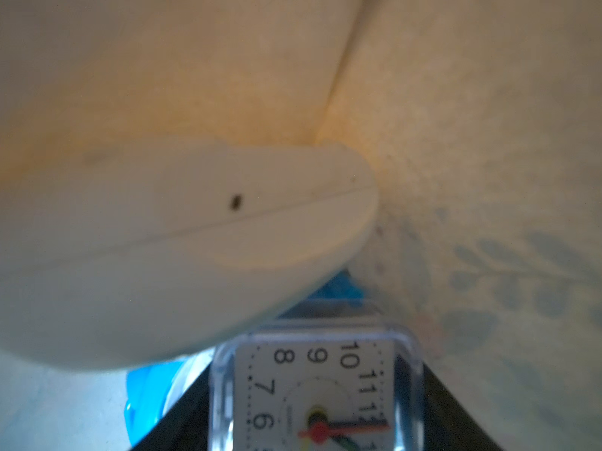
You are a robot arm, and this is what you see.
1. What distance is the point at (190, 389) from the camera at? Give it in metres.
0.077 m.
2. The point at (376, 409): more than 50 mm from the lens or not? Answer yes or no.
Yes.
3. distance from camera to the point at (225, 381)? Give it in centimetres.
6.9 cm.
